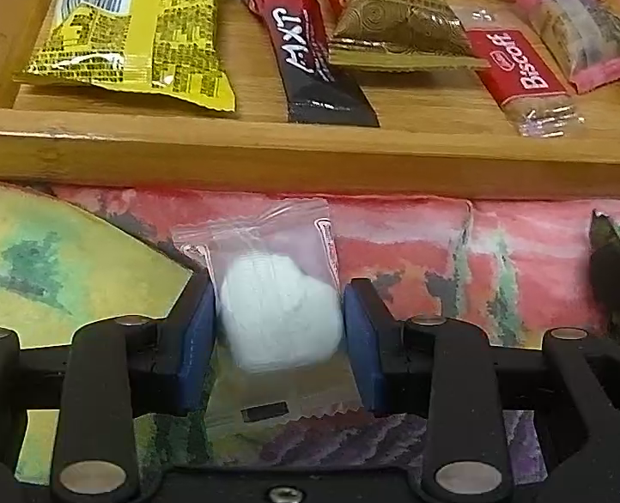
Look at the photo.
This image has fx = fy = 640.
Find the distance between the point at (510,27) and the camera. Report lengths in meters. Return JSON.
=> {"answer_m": 0.284}
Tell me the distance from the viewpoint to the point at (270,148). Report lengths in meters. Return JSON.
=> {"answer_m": 0.186}
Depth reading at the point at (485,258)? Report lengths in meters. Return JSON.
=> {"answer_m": 0.210}
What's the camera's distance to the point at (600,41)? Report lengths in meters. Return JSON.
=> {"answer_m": 0.267}
